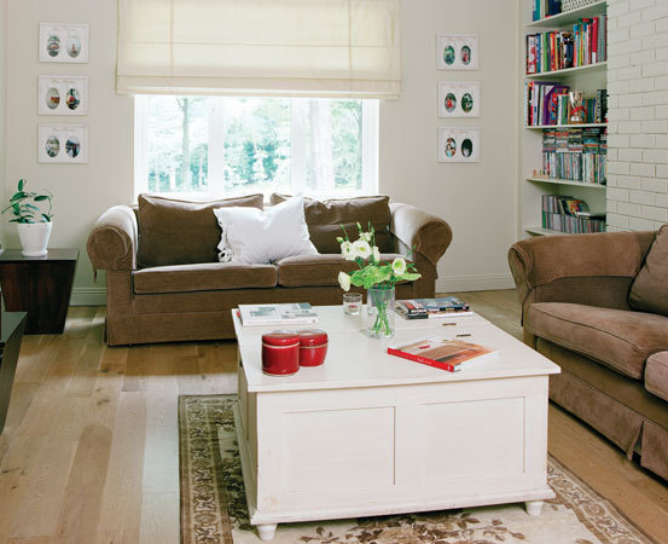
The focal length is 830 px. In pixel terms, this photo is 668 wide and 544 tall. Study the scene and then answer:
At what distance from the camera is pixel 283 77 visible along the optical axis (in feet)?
19.2

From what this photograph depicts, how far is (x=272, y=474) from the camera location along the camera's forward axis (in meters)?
2.42

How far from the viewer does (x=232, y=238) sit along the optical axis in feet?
16.7

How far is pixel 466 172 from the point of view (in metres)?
6.33

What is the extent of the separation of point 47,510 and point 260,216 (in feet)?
9.35

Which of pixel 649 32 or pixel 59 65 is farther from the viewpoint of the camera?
pixel 59 65

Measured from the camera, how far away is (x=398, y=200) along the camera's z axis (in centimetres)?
622

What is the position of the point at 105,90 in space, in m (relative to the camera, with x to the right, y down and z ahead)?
(-1.57, -1.25, 5.72)

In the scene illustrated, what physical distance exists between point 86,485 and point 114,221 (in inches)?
86.2

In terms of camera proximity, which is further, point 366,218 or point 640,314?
point 366,218

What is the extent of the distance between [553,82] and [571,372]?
130 inches

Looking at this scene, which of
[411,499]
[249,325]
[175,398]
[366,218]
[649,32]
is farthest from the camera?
[366,218]

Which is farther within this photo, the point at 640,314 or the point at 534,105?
the point at 534,105

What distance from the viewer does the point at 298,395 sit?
95.1 inches

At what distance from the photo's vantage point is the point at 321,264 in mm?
4844

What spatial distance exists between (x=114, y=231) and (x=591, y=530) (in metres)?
3.05

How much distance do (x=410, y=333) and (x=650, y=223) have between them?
7.27 feet

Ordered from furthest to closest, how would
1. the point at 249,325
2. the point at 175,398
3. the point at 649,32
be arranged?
the point at 649,32
the point at 175,398
the point at 249,325

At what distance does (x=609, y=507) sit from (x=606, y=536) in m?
0.20

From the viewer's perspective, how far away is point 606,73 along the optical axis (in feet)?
17.6

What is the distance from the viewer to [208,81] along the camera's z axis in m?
5.77

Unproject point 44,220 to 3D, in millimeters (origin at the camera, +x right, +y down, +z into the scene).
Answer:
(-1872, -332, 5369)

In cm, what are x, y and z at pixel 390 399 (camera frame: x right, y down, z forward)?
(17, 38, 248)
